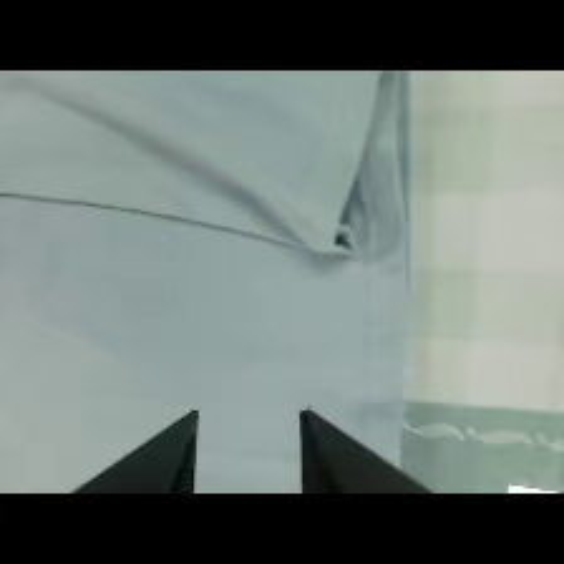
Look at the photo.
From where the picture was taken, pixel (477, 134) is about 0.27 m away.
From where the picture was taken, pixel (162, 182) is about 0.34 m away.
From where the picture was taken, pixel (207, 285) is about 0.35 m away.
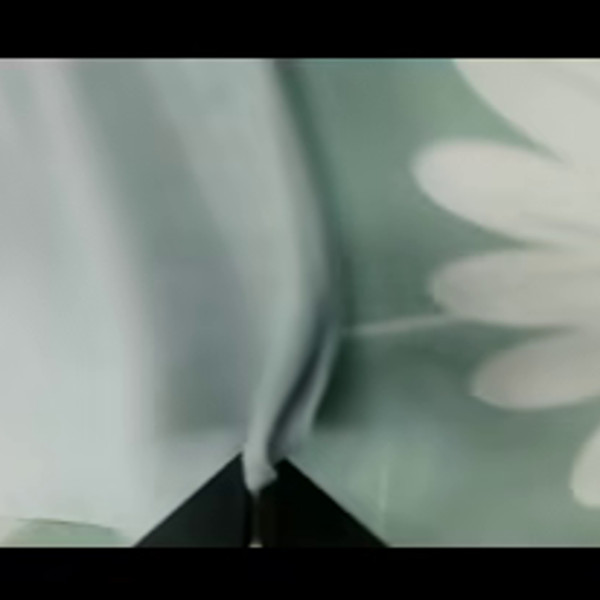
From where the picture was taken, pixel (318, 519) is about 0.14 m away.
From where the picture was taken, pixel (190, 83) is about 0.13 m away.
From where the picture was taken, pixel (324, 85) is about 0.12 m away.
